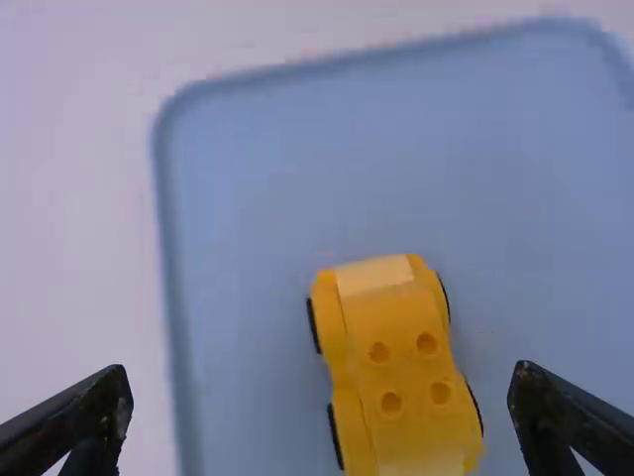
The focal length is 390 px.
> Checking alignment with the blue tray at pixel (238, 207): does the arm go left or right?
left
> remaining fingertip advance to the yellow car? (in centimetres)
3.4
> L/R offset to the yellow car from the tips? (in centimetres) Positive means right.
2.8
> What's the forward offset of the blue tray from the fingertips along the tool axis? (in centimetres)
12.6
